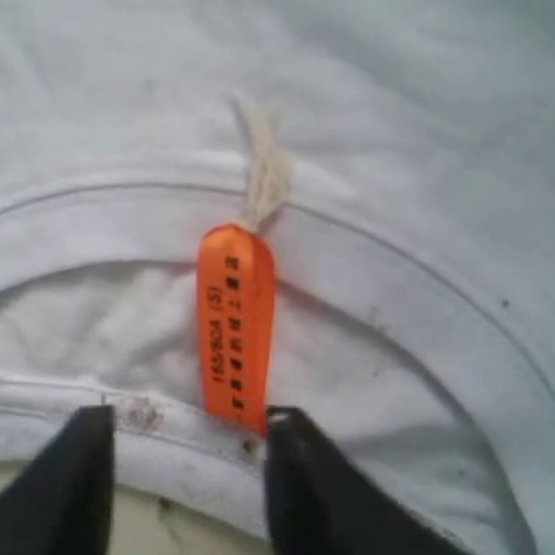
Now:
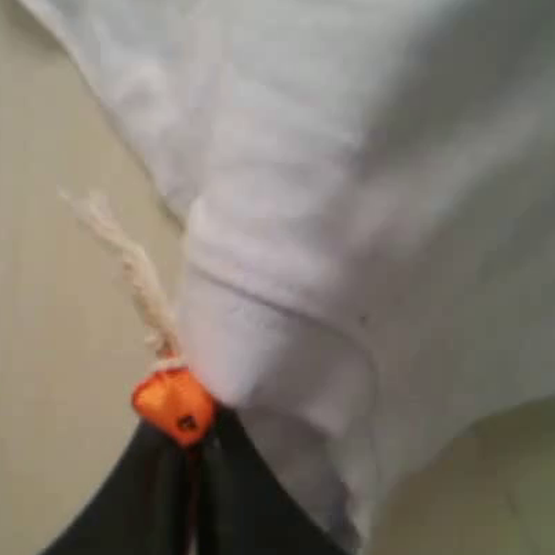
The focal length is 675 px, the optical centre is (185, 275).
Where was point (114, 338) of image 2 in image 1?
out of view
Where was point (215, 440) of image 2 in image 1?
on the gripper
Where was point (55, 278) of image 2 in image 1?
out of view
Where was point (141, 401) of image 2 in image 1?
moved
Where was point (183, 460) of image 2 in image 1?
on the gripper
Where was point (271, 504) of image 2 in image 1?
on the gripper
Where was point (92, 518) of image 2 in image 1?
on the gripper
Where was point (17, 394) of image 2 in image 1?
out of view
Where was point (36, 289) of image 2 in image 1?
out of view
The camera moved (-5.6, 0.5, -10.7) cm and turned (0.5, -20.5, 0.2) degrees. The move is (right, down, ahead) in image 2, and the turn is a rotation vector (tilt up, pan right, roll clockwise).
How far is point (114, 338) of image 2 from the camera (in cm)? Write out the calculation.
Match in image 1: out of view, so can't triangulate
Estimated depth: about 36.7 cm
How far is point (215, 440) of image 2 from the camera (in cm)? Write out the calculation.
Match in image 1: it moves with the camera, so can't triangulate
Estimated depth: about 10.1 cm
